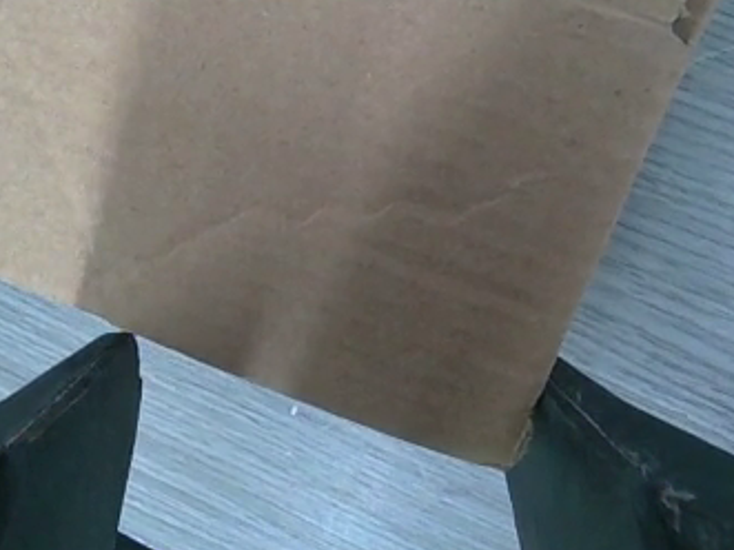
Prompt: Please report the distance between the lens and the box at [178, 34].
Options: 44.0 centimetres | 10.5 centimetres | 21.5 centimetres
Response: 10.5 centimetres

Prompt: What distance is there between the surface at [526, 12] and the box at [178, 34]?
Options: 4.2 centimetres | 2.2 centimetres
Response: 4.2 centimetres

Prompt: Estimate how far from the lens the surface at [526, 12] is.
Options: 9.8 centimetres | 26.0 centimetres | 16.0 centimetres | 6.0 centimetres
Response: 9.8 centimetres

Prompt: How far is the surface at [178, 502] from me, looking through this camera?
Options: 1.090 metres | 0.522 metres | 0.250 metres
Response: 0.250 metres

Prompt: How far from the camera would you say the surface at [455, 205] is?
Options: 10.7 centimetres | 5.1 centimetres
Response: 10.7 centimetres

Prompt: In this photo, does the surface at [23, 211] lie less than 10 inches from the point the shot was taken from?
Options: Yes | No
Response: Yes

